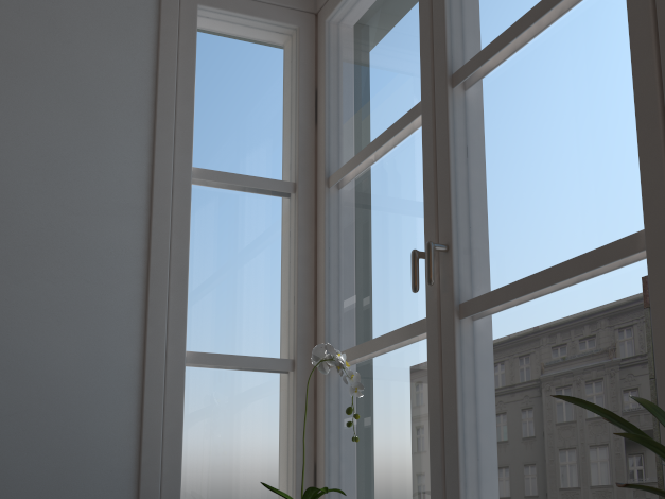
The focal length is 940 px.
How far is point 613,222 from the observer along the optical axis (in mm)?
26444

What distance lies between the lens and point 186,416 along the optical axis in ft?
96.3

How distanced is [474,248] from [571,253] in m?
9.09

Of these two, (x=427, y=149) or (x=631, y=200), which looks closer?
(x=427, y=149)

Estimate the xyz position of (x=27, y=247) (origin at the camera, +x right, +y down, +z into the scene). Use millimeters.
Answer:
(-792, -4, 2410)

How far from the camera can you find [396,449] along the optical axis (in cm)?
2739

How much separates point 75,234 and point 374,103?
2566 cm

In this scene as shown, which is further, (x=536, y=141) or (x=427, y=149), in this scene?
(x=536, y=141)

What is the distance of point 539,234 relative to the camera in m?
27.1

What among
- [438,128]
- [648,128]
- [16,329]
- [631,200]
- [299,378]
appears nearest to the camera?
[648,128]

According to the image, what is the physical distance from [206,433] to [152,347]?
27.8 metres

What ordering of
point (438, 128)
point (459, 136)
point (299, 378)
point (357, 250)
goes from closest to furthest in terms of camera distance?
1. point (438, 128)
2. point (299, 378)
3. point (459, 136)
4. point (357, 250)

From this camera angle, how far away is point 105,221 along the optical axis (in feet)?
8.25

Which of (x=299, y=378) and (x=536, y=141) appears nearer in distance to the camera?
(x=299, y=378)

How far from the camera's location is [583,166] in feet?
87.5

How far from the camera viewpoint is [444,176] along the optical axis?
210cm

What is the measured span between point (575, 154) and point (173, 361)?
83.5 ft

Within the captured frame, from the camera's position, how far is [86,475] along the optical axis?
231 centimetres

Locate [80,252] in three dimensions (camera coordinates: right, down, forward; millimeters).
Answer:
(-668, 7, 2464)

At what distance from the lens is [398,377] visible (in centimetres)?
2778

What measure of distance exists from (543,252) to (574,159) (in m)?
2.70

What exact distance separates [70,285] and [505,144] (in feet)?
84.1

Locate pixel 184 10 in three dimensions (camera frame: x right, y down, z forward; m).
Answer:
(-0.43, -0.70, 2.78)
